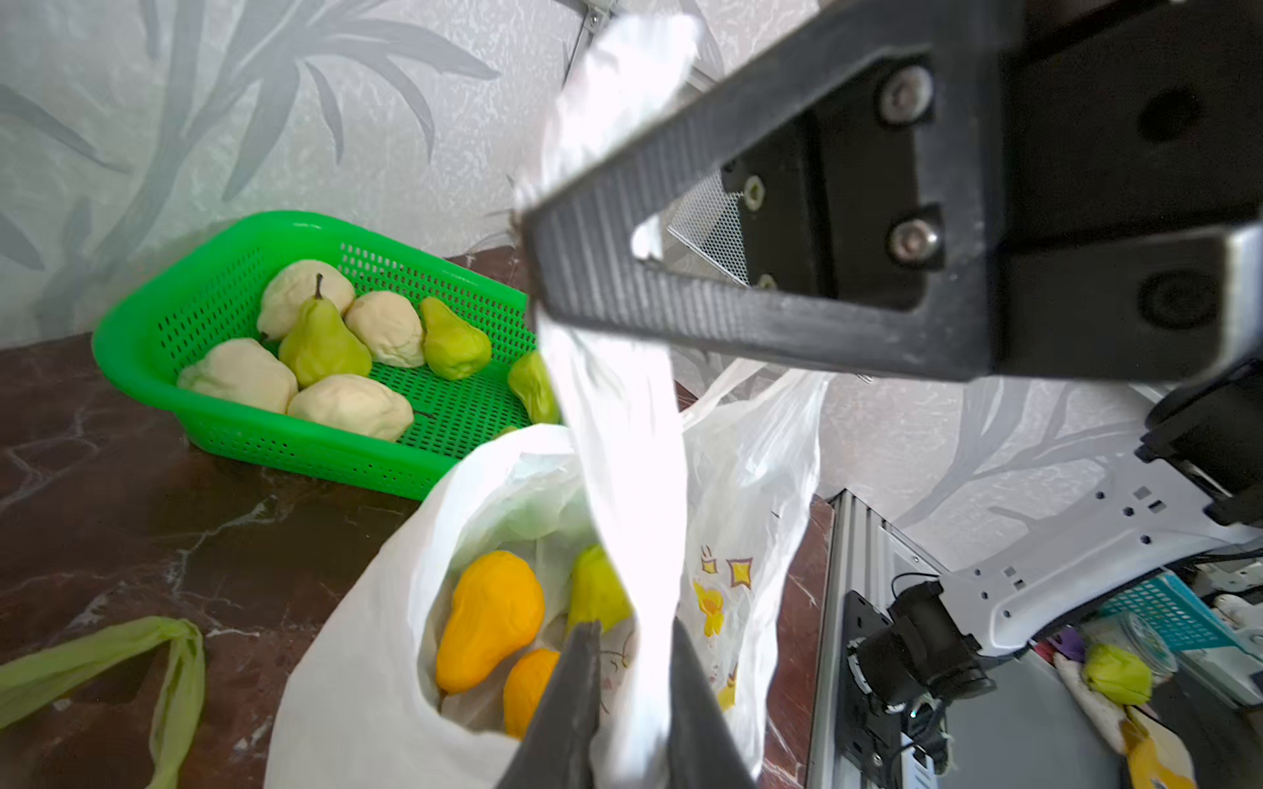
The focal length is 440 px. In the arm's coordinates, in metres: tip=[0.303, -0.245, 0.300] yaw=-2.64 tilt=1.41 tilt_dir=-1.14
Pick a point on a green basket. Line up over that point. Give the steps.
Green basket: at (172, 321)
Spot straight below the gripper: below the picture
Offset right in the picture ~ -0.283 m
Offset up in the picture ~ 0.247 m
Picture right, in the arm's axes = (cos(yaw), sin(yaw)) = (cos(-2.64), sin(-2.64)) = (-0.877, -0.481)
Picture up, in the arm's axes = (-sin(yaw), cos(yaw)) = (0.481, -0.877)
Move = offset right * picture right + offset up * picture up = -0.283 * (-0.877, -0.481) + 0.247 * (0.481, -0.877) = (0.367, -0.080) m
New position = tip + move = (0.303, -0.245) + (0.367, -0.080) = (0.670, -0.325) m
Distance to move = sqrt(0.367**2 + (-0.080)**2) = 0.376 m
Lined up already (within 0.02 m)? 0.376 >= 0.02, so no
